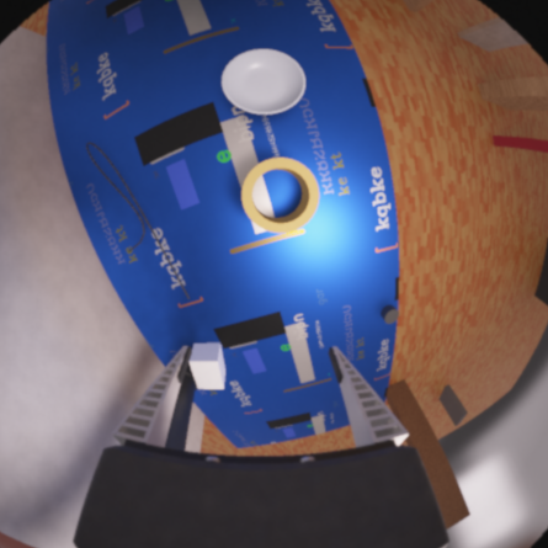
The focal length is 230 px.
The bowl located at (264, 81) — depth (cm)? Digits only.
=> 25.6
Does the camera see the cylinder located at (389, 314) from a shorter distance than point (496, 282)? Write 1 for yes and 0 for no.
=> 1
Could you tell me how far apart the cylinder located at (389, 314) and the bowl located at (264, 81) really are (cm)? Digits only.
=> 47.4
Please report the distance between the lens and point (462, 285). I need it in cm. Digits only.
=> 119.9
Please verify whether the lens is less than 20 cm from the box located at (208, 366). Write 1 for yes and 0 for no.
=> 0
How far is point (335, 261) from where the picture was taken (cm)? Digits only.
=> 38.7
